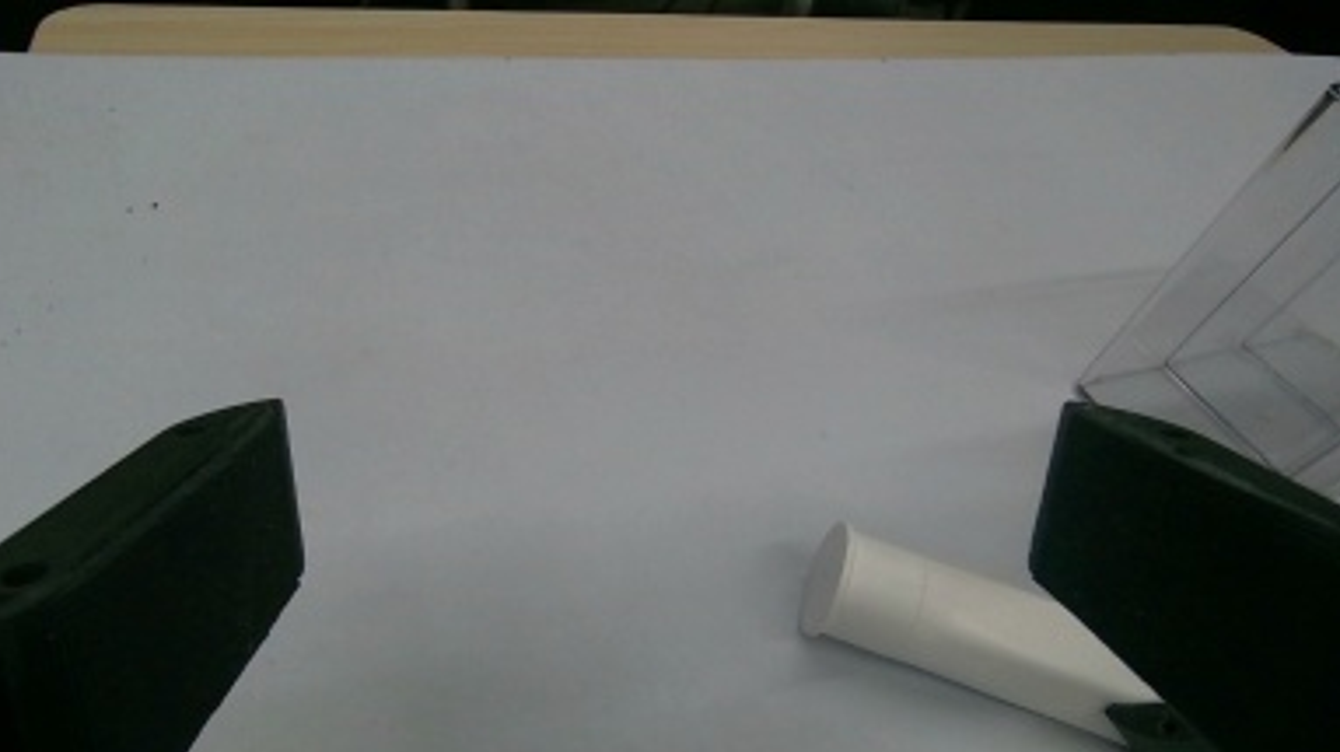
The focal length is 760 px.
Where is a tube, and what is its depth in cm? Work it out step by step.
Position in the image: (942, 620)
Endpoints: (965, 682), (1000, 583)
Apparent size = √((1000 − 965)² + (682 − 583)²) = 105 px
Actual size ≈ 2.3 cm
Depth = focal length × actual size ÷ apparent size = 760 × 2.3 ÷ 105 = 16.6 cm
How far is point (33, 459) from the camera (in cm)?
18.3
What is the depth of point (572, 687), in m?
0.17
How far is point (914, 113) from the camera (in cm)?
36.4
